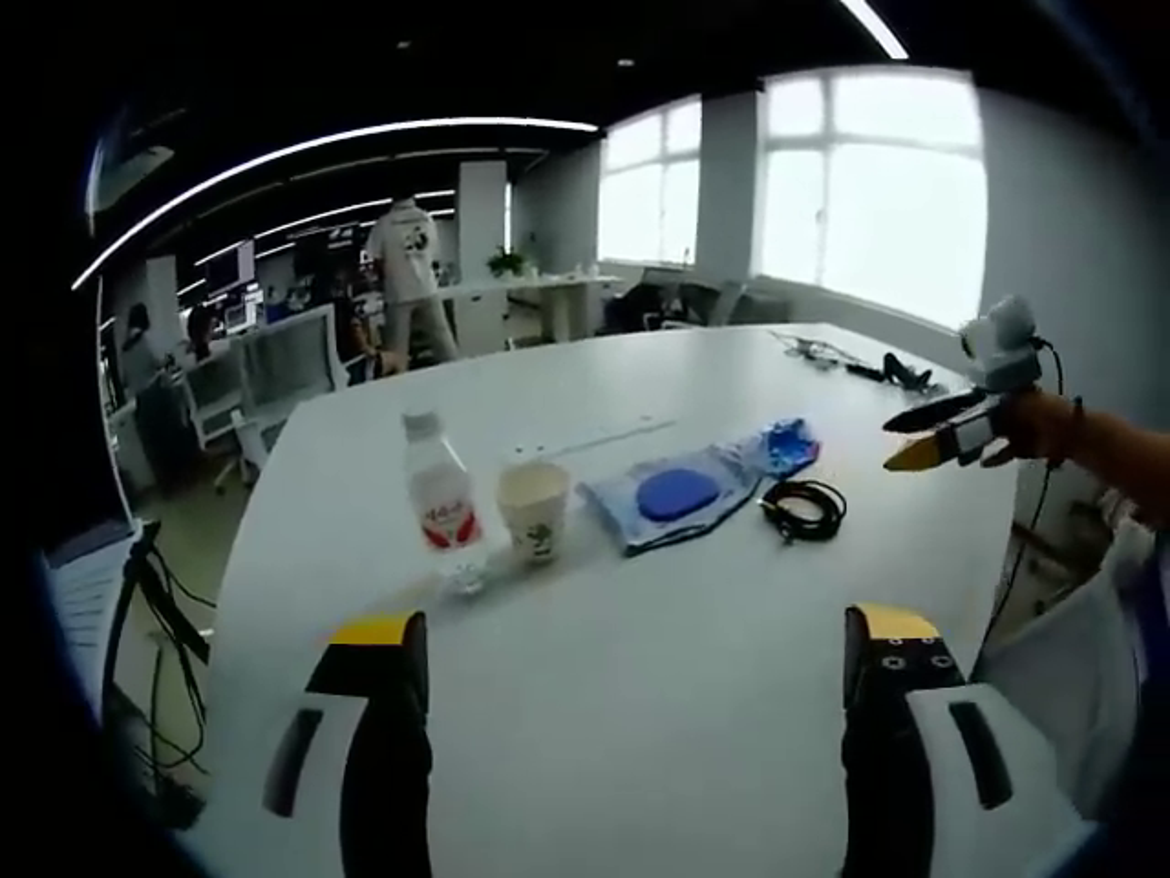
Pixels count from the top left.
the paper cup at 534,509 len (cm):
9.7
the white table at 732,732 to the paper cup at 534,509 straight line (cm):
24.2
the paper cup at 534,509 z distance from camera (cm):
32.5
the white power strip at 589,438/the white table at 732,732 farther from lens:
white power strip
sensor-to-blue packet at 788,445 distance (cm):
56.6
